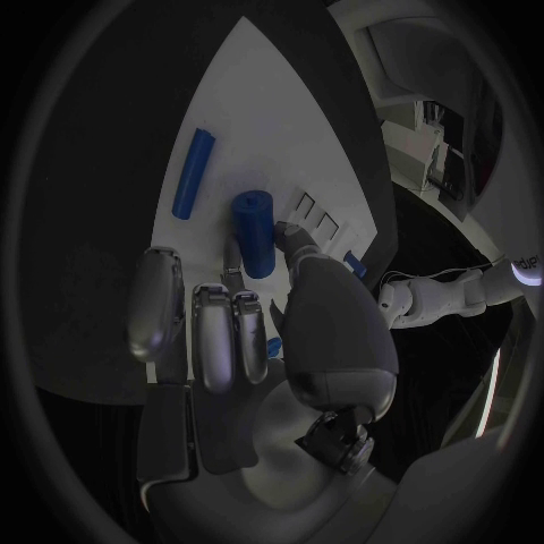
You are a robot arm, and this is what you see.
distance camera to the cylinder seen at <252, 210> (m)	0.107
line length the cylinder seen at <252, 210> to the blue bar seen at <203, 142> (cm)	5.0
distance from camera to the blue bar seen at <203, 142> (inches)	3.0
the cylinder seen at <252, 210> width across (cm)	3.1
